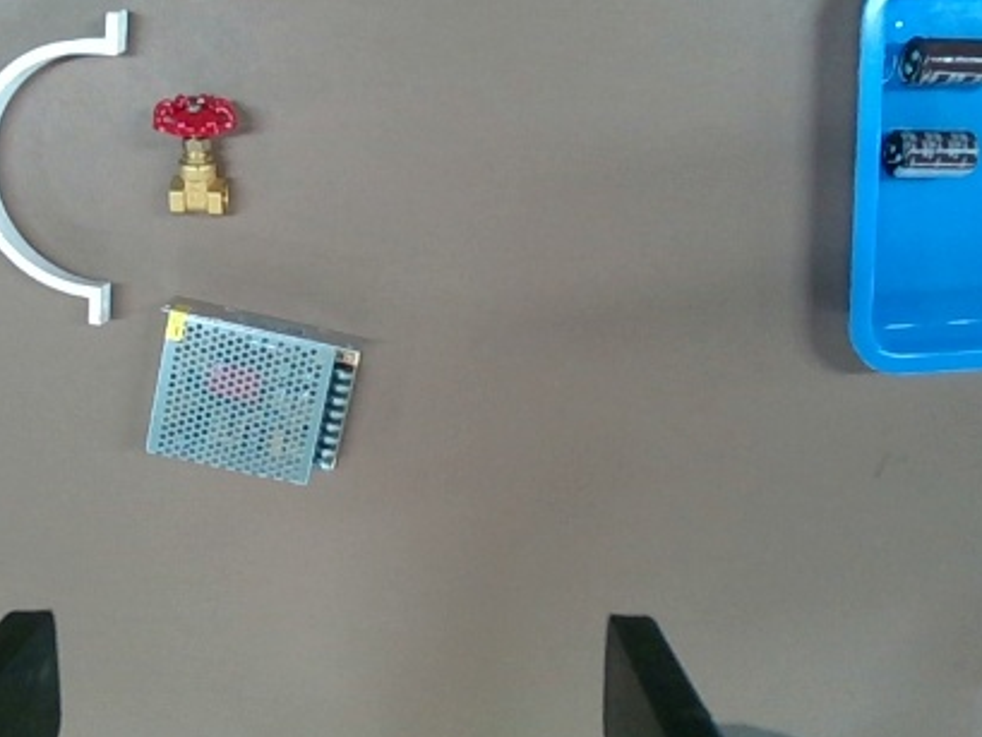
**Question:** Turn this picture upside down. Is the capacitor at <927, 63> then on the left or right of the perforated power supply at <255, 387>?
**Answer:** Left.

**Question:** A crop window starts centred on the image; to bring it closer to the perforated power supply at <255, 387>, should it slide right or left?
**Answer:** Left.

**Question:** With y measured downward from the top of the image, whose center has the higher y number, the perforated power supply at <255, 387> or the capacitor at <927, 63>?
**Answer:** The perforated power supply.

